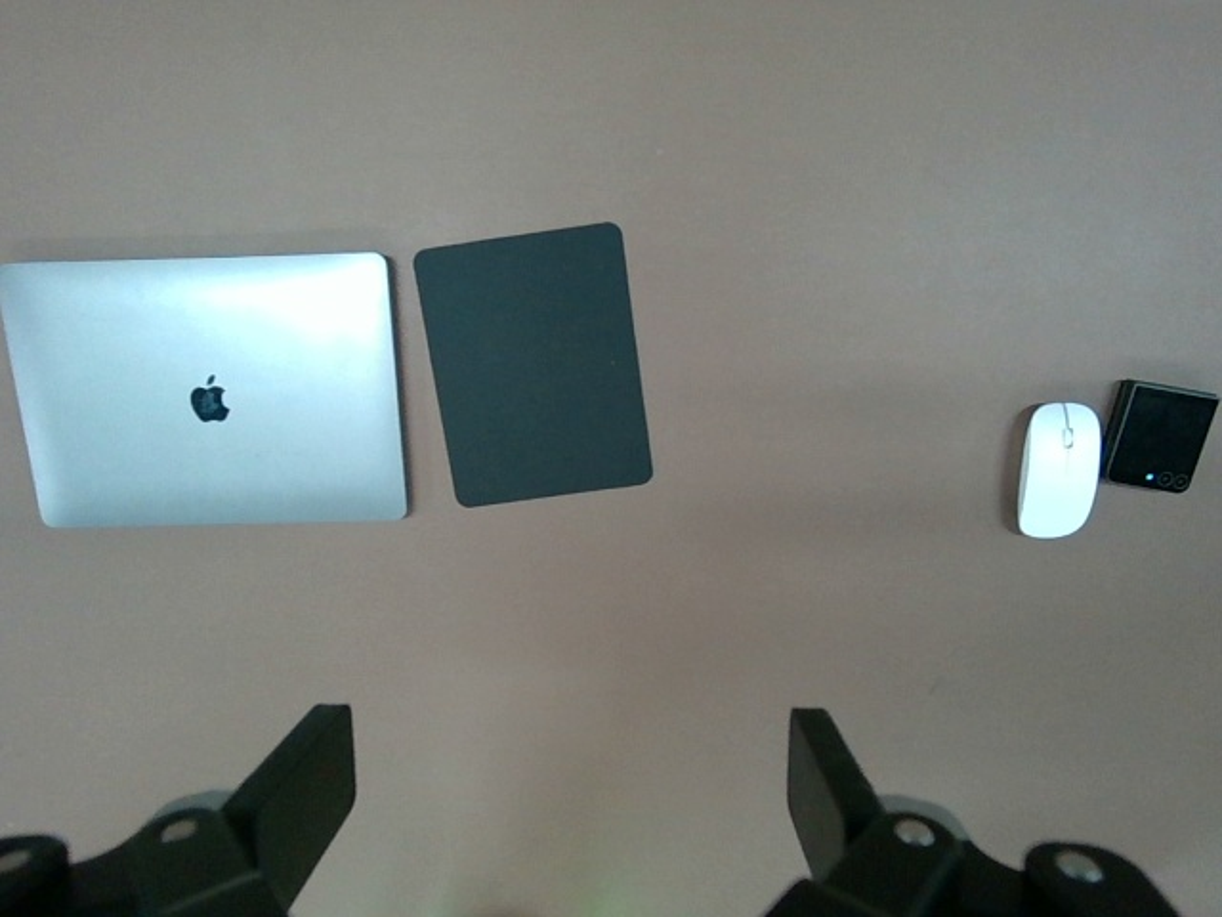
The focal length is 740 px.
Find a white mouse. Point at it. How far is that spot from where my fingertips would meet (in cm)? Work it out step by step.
Where the fingertips would meet: pixel (570, 746), depth ≈ 16.4 cm
White mouse: pixel (1062, 453), depth ≈ 58.4 cm
Forward = object depth − fingertip depth = 58.4 − 16.4 = 42.0 cm
Right of the fingertips ≈ 36.5 cm
Down from the fingertips ≈ -7.3 cm
Total distance = √(forward² + right² + down²) = √(42.0² + 36.5² + (-7.3)²) = 56.1 cm
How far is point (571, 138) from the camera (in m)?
0.558
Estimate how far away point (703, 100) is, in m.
0.554
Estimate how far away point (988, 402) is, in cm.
60.1
